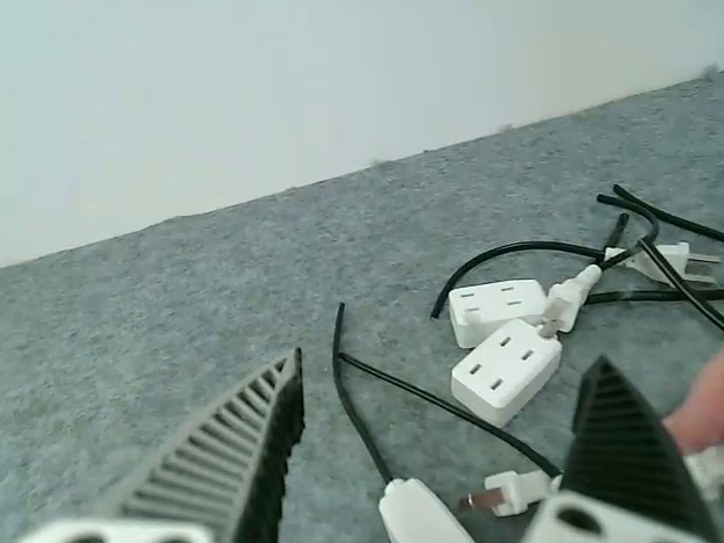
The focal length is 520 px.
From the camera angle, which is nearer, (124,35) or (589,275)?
(589,275)

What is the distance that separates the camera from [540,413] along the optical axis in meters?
0.240

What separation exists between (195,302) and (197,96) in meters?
0.165

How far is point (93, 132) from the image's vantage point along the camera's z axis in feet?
1.334

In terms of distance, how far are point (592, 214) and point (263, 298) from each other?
0.744 feet

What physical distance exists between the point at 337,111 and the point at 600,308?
262mm

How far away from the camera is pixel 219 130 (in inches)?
16.74

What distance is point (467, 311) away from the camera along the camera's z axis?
0.272m

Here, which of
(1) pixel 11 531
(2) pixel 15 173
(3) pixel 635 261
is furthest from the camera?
(2) pixel 15 173

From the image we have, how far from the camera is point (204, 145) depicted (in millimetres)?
429

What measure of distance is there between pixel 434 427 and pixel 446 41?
31.5cm

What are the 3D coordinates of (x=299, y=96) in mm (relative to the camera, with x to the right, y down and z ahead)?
(-50, -141, 424)

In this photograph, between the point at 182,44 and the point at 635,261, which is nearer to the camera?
the point at 635,261

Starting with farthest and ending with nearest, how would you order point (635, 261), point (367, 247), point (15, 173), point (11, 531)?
point (15, 173) > point (367, 247) > point (635, 261) > point (11, 531)

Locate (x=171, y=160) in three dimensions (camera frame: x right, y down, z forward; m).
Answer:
(-0.157, -0.091, 0.431)

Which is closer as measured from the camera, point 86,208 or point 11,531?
point 11,531

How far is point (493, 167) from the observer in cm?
42.7

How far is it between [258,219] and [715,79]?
0.439m

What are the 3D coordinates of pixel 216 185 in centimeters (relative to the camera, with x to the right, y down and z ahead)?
(-12.5, -7.4, 44.9)

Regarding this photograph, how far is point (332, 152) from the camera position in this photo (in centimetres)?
45.4

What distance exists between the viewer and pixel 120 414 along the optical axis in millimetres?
288

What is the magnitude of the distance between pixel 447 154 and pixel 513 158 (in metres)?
0.058

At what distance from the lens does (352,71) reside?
420 mm
